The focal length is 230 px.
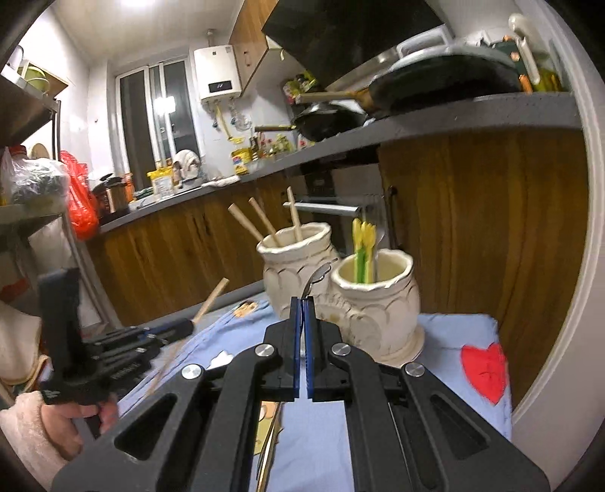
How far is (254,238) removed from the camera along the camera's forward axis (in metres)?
1.475

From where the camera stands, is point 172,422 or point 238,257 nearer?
point 172,422

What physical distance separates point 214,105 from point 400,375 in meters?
2.117

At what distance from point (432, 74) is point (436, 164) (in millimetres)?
162

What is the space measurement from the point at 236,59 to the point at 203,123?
646 millimetres

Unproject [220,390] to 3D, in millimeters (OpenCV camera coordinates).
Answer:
(-27, 47, 64)

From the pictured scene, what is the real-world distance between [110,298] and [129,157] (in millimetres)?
1221

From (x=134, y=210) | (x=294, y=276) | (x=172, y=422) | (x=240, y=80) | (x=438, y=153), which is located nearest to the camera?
(x=172, y=422)

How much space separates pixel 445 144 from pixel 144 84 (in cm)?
243.0

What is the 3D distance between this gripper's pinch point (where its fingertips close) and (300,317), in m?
0.022

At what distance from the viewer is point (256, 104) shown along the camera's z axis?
1.630 m

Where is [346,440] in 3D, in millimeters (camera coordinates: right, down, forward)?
(42, 173, 153)

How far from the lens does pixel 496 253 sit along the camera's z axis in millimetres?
278

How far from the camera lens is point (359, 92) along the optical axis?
0.612 m

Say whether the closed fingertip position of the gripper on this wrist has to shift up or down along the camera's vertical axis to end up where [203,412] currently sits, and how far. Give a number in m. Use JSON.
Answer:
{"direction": "down", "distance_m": 0.017}

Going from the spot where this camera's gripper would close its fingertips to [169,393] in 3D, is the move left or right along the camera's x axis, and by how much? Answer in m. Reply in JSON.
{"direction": "left", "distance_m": 0.042}

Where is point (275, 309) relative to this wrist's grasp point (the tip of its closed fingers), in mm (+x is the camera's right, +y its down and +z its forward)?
(-29, 32, 126)

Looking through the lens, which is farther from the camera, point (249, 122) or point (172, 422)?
point (249, 122)

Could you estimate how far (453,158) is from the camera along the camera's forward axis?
301 mm

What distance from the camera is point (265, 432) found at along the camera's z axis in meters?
0.177

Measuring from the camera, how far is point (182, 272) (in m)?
1.309

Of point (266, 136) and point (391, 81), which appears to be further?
point (266, 136)

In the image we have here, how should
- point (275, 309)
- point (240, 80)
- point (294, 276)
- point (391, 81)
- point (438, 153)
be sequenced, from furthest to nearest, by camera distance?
point (240, 80) > point (438, 153) > point (391, 81) > point (275, 309) > point (294, 276)

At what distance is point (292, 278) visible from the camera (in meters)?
0.226

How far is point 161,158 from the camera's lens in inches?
65.71

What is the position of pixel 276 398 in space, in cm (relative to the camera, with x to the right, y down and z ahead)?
(-0.8, 5.2, 6.8)

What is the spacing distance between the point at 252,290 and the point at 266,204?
590 millimetres
